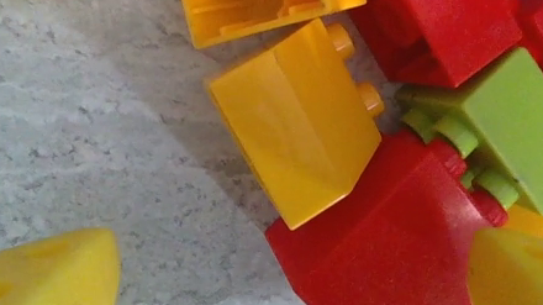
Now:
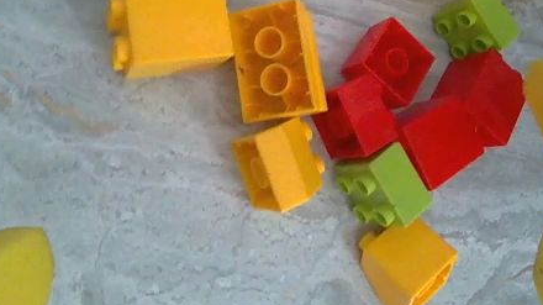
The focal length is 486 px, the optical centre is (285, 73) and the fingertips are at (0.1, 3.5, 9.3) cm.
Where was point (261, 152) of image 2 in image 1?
[226, 111]
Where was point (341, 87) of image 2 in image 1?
out of view
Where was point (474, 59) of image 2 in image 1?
out of view
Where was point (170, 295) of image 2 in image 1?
out of view
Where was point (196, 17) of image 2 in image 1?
out of view
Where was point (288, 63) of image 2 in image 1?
out of view
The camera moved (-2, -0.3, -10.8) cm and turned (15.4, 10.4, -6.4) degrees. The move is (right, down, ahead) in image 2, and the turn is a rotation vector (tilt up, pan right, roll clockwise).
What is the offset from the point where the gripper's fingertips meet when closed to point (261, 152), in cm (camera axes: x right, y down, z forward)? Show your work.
In image 1: (226, 111)
Lens distortion: small
Corrected for the turn = (226, 111) rotated by (-15.4, -10.4, 6.4) degrees = (114, 240)
Shift in x = 114 − 261 = -147 px
Pixels from centre = 114 − 285 = -171 px
Depth = (focal length × move right − pixels from centre × move ahead) / shift = (486 × (-2) − (-171) × (-10.8)) / (-147) = (-972 − 1846.8) / (-147) = -2818.8 / (-147) = 19.2 cm
Right of the camera = (x − centre x) × depth / focal length = (261 − 285) × 19.2 / 486 = -0.9 cm
Down from the camera = (y − centre y) × depth / focal length = (152 − 73) × 19.2 / 486 = 3.1 cm
From the fingertips = (right, down, depth) − fingertips = (-0.9, 3.1, 19.2) − (0.1, 3.5, 9.3) = (-1.0, -0.4, 9.9) cm
Between the fingers? no
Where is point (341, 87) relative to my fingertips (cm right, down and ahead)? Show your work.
In image 1: out of view, so can't triangulate
Depth by eye ≈ 20.6 cm
Right of the camera = (x − centre x) × depth / focal length = (341 − 285) × 20.6 / 486 = 2.4 cm
Down from the camera = (y − centre y) × depth / focal length = (87 − 73) × 20.6 / 486 = 0.6 cm
From the fingertips = (right, down, depth) − fingertips = (2.4, 0.6, 20.6) − (0.1, 3.5, 9.3) = (2.3, -2.9, 11.3) cm
Between the fingers? no
